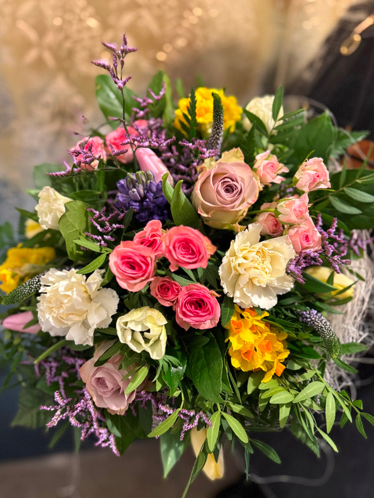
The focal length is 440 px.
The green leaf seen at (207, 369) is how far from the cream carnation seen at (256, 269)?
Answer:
Roughly 98 mm in a straight line.
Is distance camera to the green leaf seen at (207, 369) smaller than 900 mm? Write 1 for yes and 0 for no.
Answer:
1
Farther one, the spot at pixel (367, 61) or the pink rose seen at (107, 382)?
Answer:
I think the spot at pixel (367, 61).
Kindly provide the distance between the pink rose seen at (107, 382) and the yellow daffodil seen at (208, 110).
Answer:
Close to 292 mm.
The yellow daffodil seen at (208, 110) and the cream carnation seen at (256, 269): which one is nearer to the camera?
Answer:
The cream carnation is nearer.
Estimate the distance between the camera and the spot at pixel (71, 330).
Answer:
It's roughly 380 mm from the lens.
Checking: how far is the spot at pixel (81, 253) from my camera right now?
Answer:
Estimated at 397 mm.
